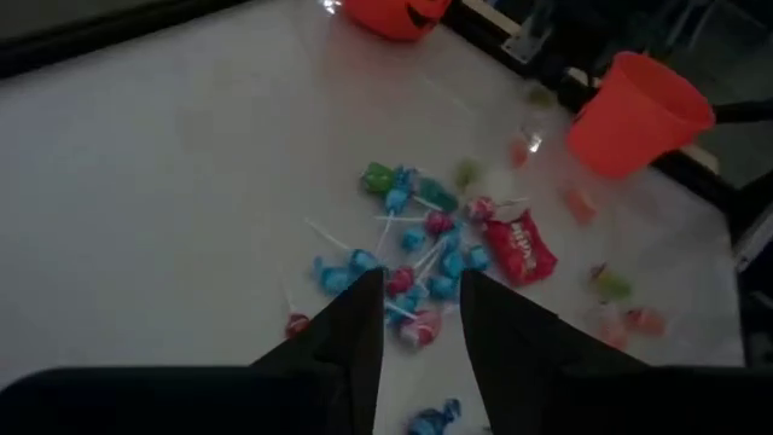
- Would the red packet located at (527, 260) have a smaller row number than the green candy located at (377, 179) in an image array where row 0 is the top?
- no
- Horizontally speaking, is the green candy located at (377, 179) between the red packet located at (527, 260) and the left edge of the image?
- yes
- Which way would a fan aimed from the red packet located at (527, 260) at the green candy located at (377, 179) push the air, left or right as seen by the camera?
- left
